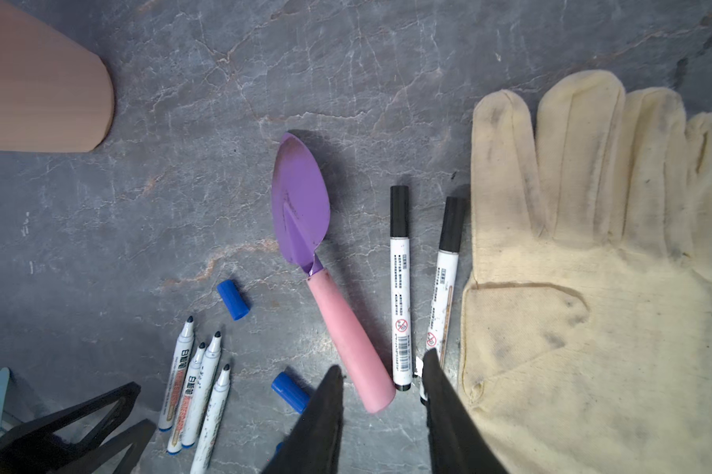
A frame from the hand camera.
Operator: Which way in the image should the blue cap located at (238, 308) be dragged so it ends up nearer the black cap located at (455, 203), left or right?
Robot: Right.
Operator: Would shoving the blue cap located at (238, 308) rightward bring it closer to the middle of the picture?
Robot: Yes.
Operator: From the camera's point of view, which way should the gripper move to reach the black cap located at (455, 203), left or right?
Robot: Right.
